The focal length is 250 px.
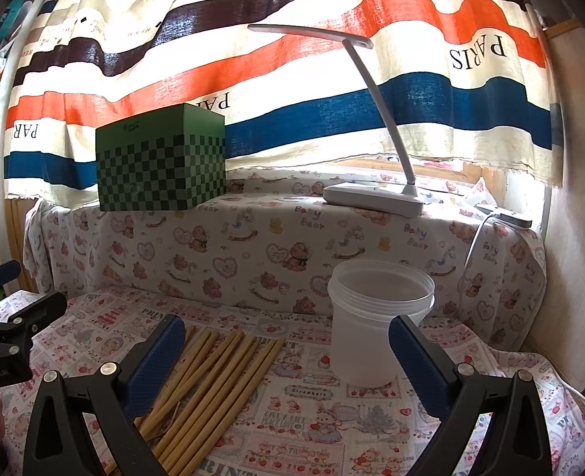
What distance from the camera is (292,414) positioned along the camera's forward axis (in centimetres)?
17.2

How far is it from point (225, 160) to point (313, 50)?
24.2cm

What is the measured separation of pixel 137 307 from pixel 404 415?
1.236 feet

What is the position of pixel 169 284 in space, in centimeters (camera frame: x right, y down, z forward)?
(-19.3, 7.2, 34.6)

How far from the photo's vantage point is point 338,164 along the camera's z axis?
1.251 feet

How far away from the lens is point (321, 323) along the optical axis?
30.8cm

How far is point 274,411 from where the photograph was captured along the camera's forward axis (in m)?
0.174

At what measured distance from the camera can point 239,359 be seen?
9.11 inches

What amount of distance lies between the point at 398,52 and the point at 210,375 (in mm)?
426

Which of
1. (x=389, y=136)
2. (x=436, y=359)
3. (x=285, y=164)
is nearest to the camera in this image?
(x=436, y=359)

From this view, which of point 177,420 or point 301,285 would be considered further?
point 301,285

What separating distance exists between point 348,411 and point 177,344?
0.557ft

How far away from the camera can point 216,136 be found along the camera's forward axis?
0.344m

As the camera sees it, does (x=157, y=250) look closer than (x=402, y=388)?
No

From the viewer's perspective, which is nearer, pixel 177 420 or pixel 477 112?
pixel 177 420

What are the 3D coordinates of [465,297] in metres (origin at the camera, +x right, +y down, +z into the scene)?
(0.255, 0.085, 0.288)

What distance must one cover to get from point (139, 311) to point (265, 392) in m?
0.234

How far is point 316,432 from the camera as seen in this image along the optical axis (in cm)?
15.3

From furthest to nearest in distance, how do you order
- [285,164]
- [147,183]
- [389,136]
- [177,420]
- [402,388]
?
1. [285,164]
2. [389,136]
3. [147,183]
4. [402,388]
5. [177,420]

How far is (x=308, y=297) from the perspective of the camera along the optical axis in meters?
0.321

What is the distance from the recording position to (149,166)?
0.880 ft

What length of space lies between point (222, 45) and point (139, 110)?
7.44 inches

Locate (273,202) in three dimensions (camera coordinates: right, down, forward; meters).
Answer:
(-0.024, -0.047, 0.321)
